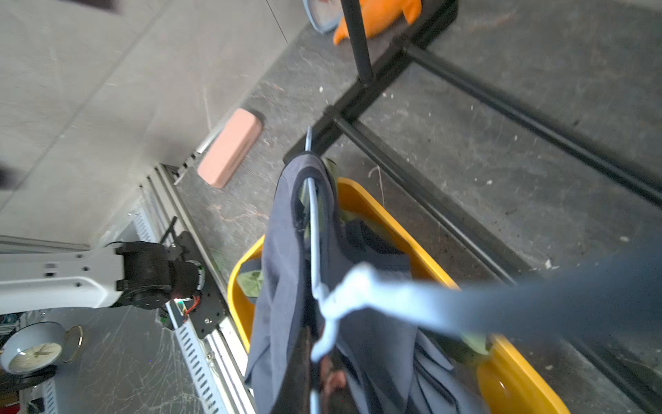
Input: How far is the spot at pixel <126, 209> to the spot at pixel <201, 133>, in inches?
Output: Approx. 10.3 inches
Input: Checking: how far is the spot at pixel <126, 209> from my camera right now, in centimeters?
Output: Approx. 59.0 centimeters
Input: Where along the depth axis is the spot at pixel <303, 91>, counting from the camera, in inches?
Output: Approx. 18.9 inches
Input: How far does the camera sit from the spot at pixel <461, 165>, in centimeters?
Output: Approx. 33.4 centimeters
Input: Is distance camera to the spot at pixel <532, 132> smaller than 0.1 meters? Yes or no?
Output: No
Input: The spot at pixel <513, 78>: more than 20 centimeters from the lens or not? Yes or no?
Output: Yes
